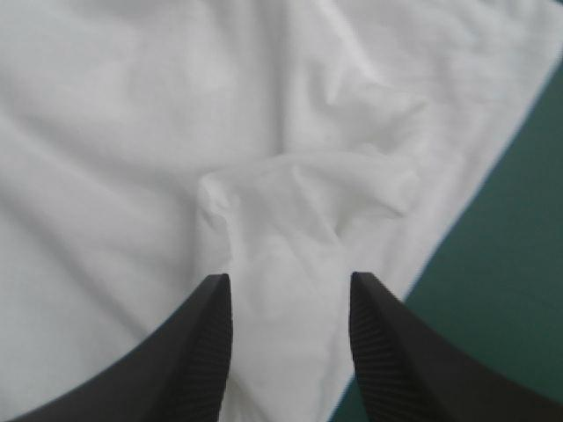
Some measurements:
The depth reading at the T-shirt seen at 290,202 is 7.7 inches.
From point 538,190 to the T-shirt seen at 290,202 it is 4.3 inches.
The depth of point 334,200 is 7.7 inches.
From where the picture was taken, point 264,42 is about 7.1 inches away.
